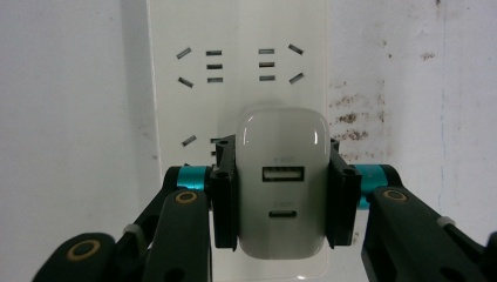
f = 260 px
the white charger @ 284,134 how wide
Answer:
around 2.9 centimetres
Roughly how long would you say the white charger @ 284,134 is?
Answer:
around 5.2 centimetres
